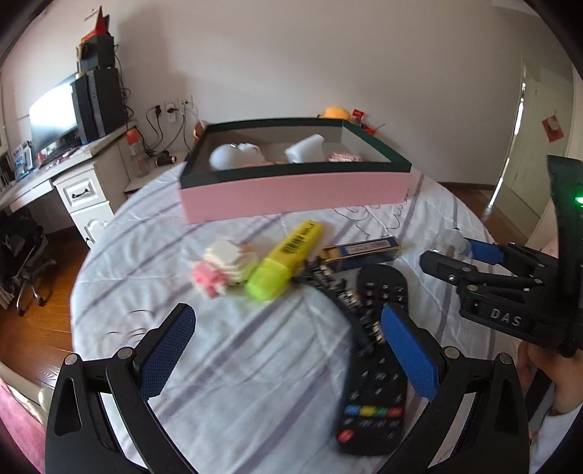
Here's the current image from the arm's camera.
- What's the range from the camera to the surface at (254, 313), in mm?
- Around 158 mm.
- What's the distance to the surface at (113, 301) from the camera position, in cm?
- Close to 15.4 cm.
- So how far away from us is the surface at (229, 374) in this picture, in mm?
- I'd estimate 122 mm.
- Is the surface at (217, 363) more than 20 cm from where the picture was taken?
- no
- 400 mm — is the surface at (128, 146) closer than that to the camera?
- no
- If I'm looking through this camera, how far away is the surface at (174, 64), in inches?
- 32.9 in, roughly.
